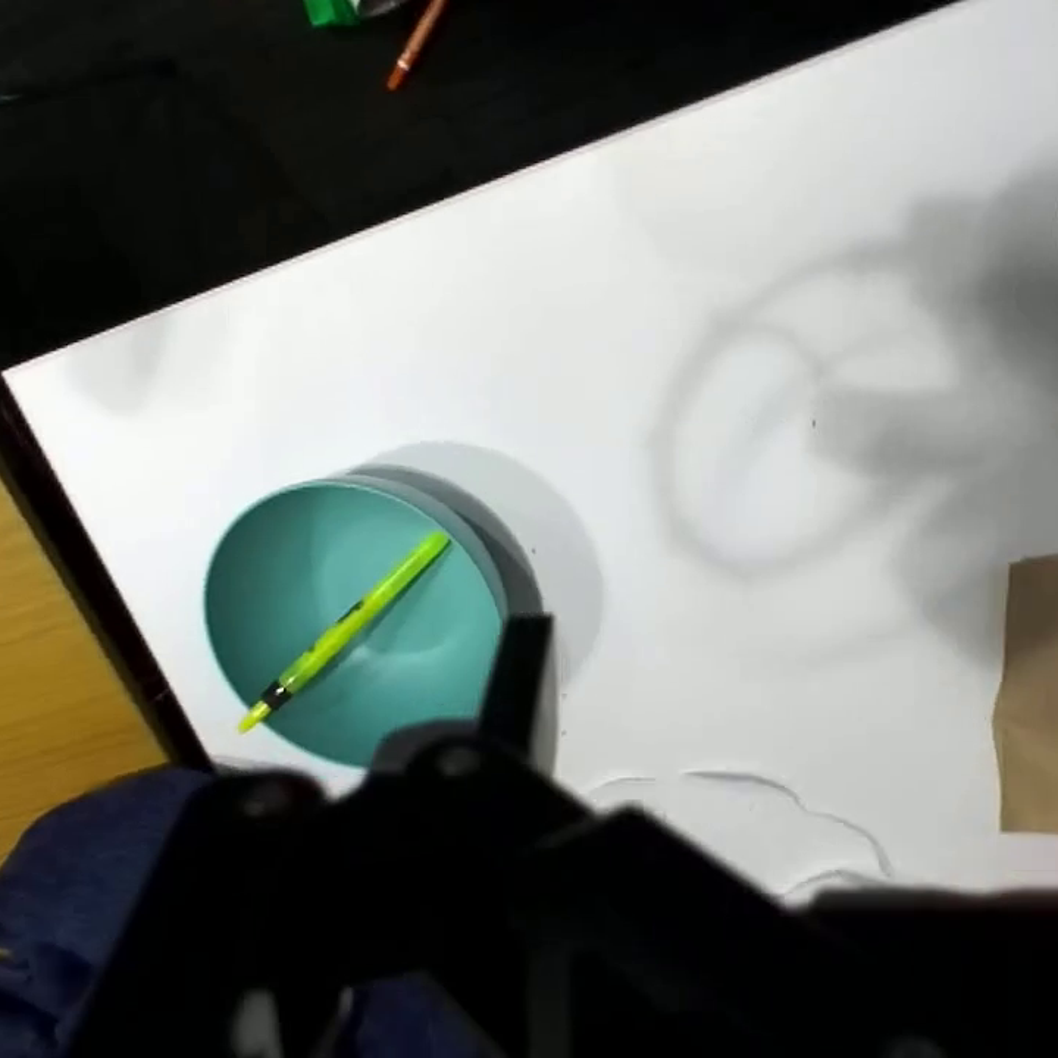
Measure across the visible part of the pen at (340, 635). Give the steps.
Real size ≈ 16.5 cm
Edge pixels: (240, 732), (445, 534)
Size in the image = √((445 − 240)² + (732 − 534)²) = 285 px
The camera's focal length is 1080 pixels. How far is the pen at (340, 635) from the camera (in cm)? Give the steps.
Distance from the camera = focal length × real size / size in the image = 1080 × 16.5 / 285 = 62.5 cm
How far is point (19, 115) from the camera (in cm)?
140.6
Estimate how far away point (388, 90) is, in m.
1.34
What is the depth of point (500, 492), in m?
0.61
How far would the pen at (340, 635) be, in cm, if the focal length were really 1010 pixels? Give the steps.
Distance from the camera = focal length × real size / size in the image = 1010 × 16.5 / 285 = 58.5 cm
